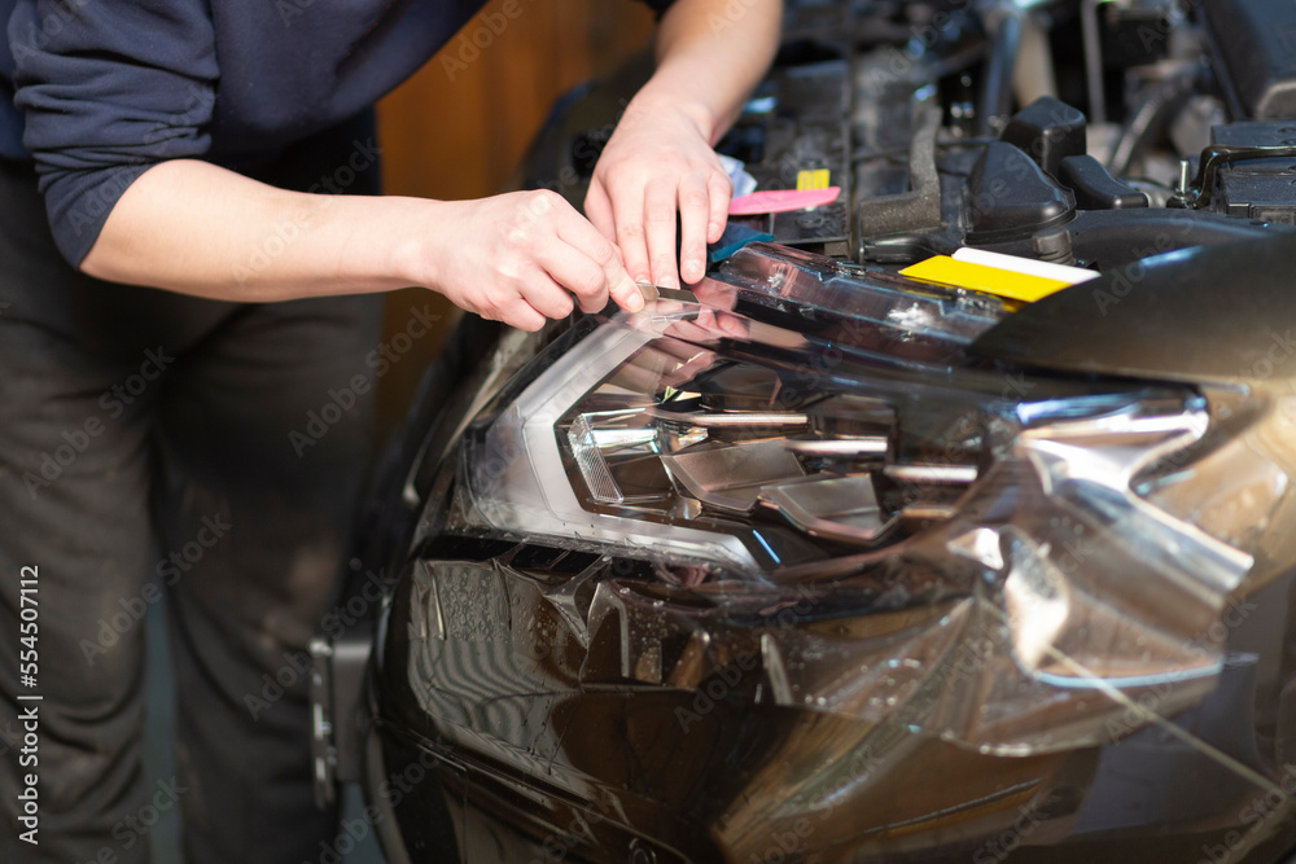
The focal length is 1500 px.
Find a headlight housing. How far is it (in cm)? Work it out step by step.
Position in the image: (879, 505)
Edges: (471, 434), (1255, 577)
Size in the image = sqrt((1255 - 471)^2 + (577 - 434)^2) = 797 px
Physical size: about 52.0 cm
Distance = focal length * physical size / size in the image = 1500 * 52.0 / 797 = 97.9 cm
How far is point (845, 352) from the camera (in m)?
1.05
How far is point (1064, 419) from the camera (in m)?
0.93
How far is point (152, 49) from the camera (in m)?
1.20
